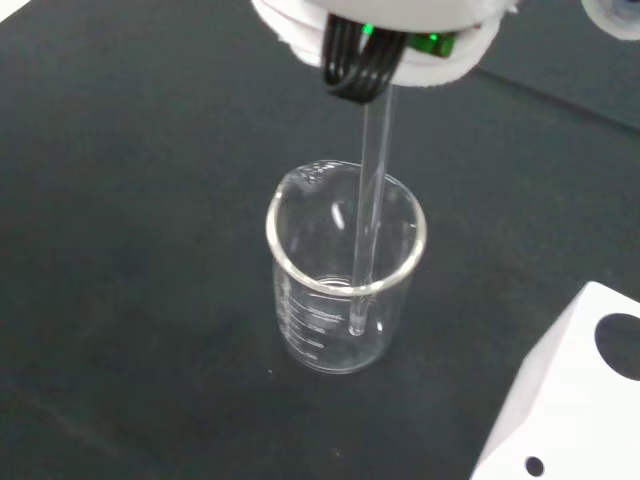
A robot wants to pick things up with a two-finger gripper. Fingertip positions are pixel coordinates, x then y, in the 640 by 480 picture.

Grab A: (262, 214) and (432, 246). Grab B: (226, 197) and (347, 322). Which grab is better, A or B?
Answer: A

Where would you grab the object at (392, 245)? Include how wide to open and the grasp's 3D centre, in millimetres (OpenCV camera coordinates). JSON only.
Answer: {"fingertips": [[246, 242], [436, 269]], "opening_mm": 90, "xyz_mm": [8, 7, 284]}

